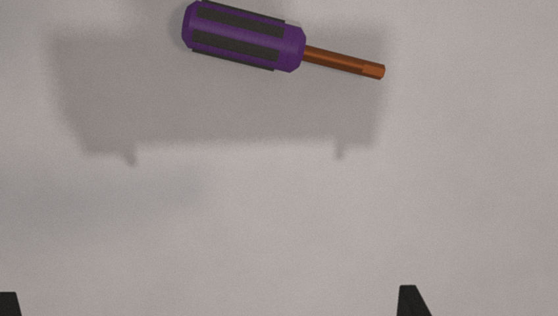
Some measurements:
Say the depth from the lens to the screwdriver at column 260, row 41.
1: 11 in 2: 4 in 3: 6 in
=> 3: 6 in
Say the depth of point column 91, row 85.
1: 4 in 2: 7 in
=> 2: 7 in
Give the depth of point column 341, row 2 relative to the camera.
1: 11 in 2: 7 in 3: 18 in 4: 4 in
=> 2: 7 in
